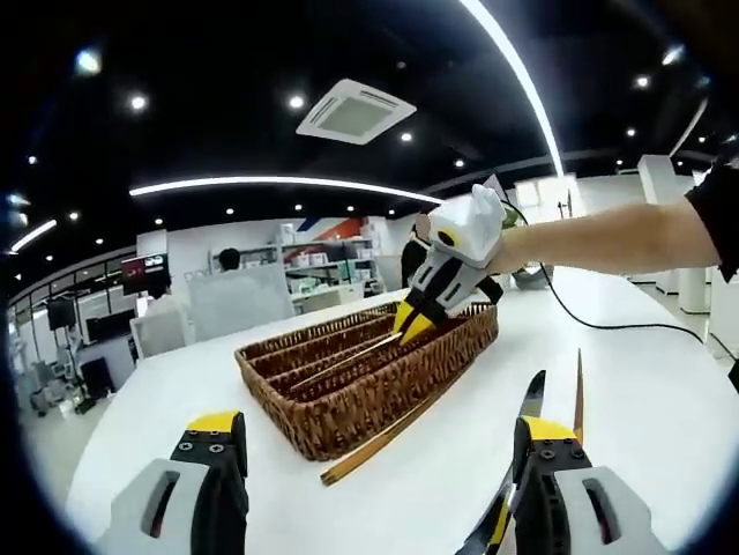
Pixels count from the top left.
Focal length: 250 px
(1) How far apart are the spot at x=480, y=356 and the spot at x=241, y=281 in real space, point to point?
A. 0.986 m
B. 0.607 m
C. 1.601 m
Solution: A
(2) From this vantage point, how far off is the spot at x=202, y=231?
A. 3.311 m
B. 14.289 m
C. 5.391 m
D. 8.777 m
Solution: A
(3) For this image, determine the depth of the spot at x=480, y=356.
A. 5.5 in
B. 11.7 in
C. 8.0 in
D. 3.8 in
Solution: B
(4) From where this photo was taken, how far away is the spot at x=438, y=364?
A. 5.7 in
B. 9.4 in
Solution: B
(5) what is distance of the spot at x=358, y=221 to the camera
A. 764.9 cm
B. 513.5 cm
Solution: B
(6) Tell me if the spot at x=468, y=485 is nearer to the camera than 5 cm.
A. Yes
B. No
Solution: B
